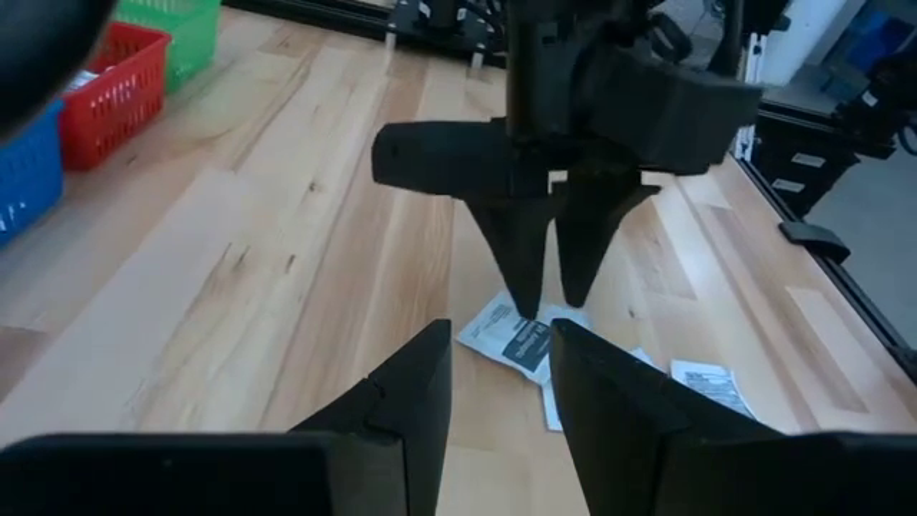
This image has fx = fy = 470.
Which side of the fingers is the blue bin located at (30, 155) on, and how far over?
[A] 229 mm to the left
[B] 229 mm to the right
[A] 229 mm to the left
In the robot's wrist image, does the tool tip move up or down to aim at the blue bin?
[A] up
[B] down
[A] up
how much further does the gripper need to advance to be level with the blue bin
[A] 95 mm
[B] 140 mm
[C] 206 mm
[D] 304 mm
[B] 140 mm
